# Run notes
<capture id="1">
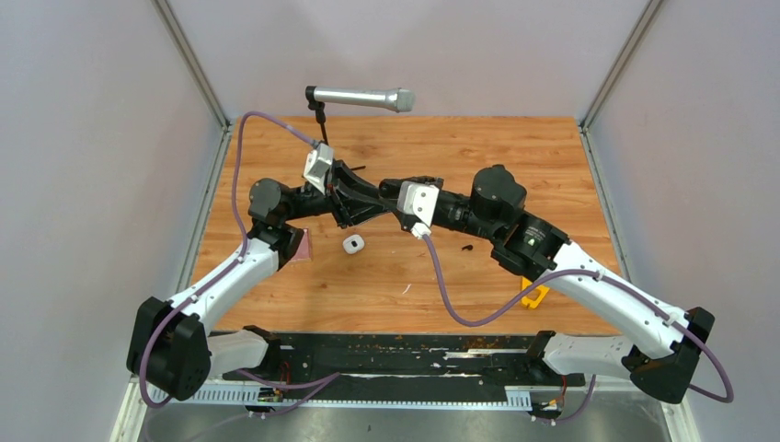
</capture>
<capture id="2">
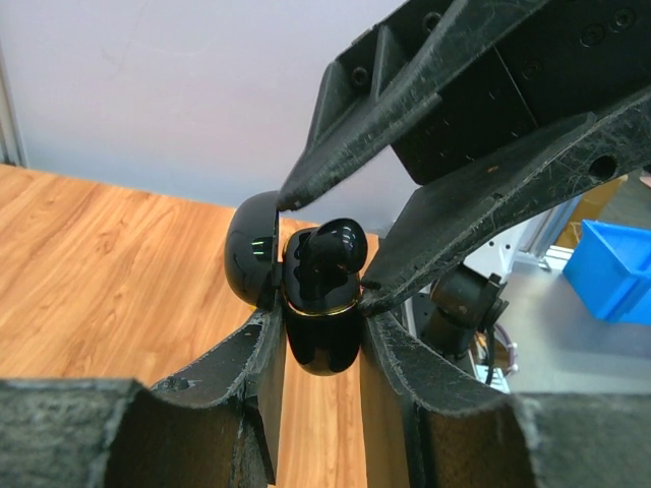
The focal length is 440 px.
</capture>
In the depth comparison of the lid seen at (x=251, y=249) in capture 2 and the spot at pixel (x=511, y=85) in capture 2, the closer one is the lid seen at (x=251, y=249) in capture 2.
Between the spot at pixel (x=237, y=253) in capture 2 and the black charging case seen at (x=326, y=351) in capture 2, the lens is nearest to the black charging case seen at (x=326, y=351) in capture 2.
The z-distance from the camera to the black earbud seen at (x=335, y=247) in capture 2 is 13 centimeters.
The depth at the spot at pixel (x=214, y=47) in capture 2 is 70 centimeters.
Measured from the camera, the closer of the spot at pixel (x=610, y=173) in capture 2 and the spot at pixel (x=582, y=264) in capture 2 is the spot at pixel (x=610, y=173) in capture 2.
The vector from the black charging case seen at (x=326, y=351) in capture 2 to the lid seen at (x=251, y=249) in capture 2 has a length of 4 centimeters.
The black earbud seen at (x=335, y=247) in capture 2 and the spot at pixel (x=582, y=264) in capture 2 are 80 centimeters apart.
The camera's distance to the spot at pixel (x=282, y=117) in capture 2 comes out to 76 centimeters.
